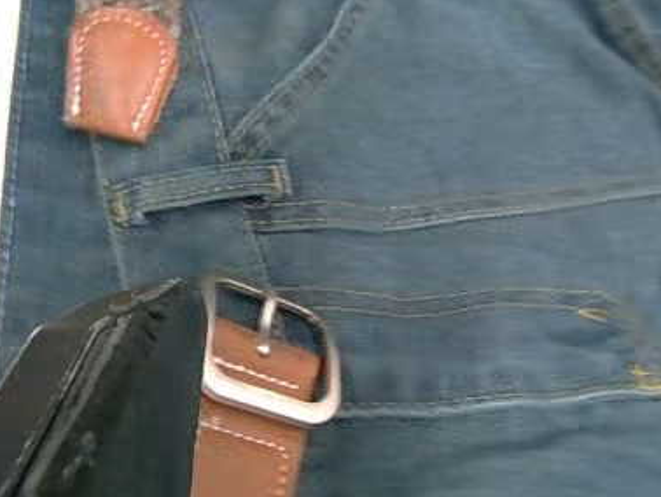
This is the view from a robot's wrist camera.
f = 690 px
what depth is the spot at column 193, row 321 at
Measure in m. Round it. Its depth is about 0.10 metres.
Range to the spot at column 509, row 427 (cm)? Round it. The depth is 20 centimetres.
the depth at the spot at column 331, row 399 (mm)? That's 180 millimetres.
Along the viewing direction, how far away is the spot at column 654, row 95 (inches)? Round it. 12 inches or so.
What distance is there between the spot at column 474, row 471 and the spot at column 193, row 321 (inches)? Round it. It's about 5 inches.
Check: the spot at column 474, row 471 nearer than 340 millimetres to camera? Yes.
